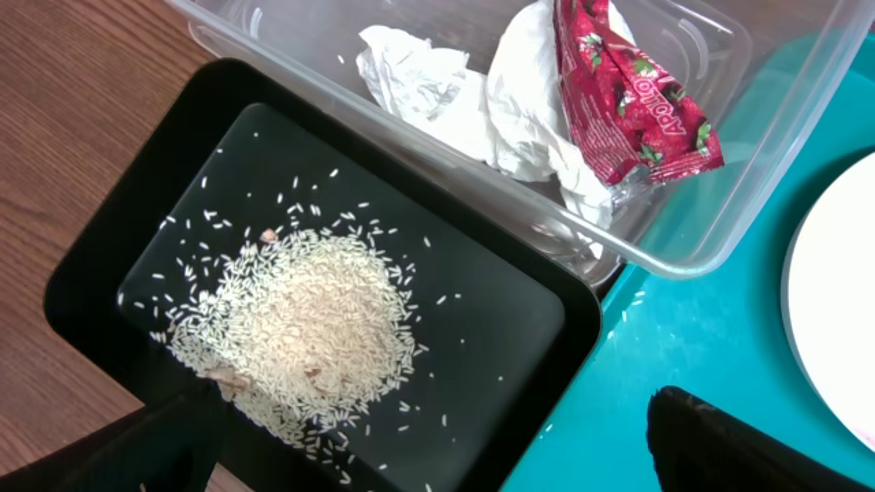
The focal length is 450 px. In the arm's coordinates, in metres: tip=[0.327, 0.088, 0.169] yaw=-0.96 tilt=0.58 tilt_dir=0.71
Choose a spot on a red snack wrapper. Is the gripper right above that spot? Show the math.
Red snack wrapper: pixel (639, 123)
Where the gripper would land: (456, 339)
Gap right in the image ≈ 0.088 m
Gap up in the image ≈ 0.106 m
Image right, in the arm's axes = (cos(yaw), sin(yaw)) = (cos(-0.96), sin(-0.96)) = (0.574, -0.819)
Image up, in the arm's axes = (-sin(yaw), cos(yaw)) = (0.819, 0.574)
Move = gap right × image right + gap up × image up = 0.088 × (0.574, -0.819) + 0.106 × (0.819, 0.574) = (0.137, -0.011) m
New position = tip + move = (0.327, 0.088) + (0.137, -0.011) = (0.464, 0.077) m
Distance to move = √(0.137² + (-0.011)²) = 0.137 m
Lined up (within 0.02 m)? 0.137 ≥ 0.02, so no
